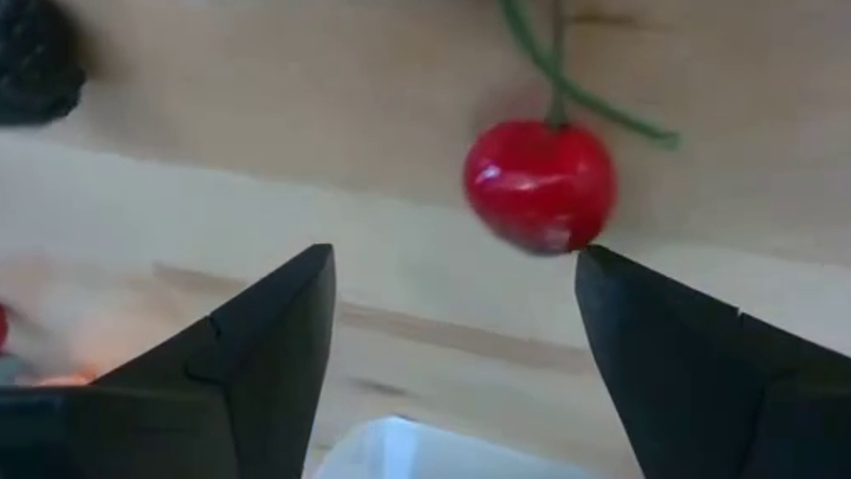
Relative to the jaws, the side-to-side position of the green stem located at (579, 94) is 1.6 cm right.
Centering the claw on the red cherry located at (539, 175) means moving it 0.8 cm right and 2.6 cm up.
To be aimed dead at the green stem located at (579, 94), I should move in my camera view up.
